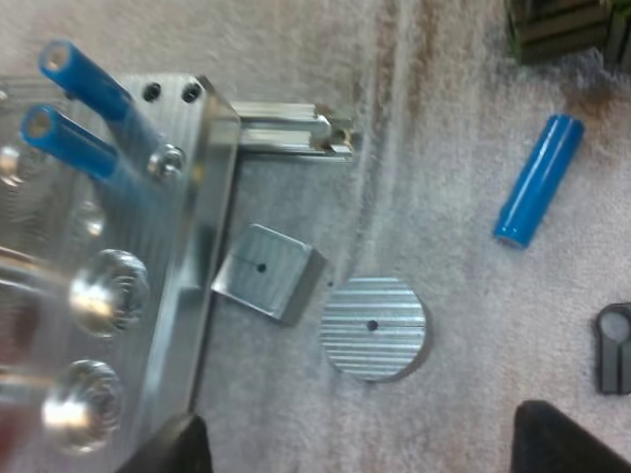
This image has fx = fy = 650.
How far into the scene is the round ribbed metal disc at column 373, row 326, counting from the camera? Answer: Somewhere near 29.6 centimetres.
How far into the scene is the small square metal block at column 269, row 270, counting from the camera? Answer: Somewhere near 31.9 centimetres.
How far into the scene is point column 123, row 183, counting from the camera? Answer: Somewhere near 32.2 centimetres.
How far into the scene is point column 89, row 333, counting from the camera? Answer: Somewhere near 30.6 centimetres.
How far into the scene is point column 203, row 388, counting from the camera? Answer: Somewhere near 34.2 centimetres.
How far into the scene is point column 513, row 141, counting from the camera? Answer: Somewhere near 33.0 centimetres.
